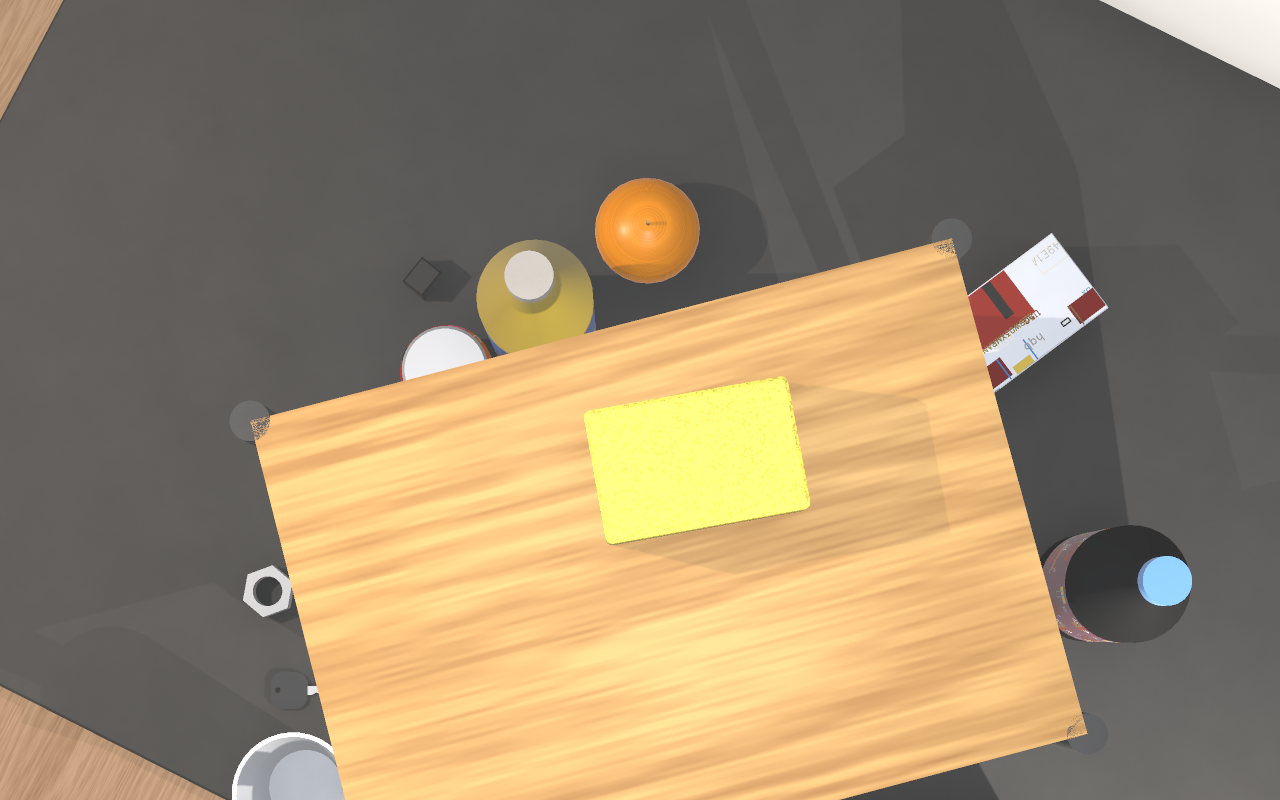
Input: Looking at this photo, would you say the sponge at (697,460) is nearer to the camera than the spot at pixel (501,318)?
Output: Yep
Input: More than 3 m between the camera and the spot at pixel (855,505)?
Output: Nope
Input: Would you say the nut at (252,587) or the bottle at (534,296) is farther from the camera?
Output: The nut
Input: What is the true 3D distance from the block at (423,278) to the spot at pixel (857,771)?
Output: Approximately 0.6 m
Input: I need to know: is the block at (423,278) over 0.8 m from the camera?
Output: Yep
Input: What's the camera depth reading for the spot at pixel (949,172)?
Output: Approximately 2.0 m
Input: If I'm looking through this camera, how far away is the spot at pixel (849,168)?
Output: Approximately 2.0 m
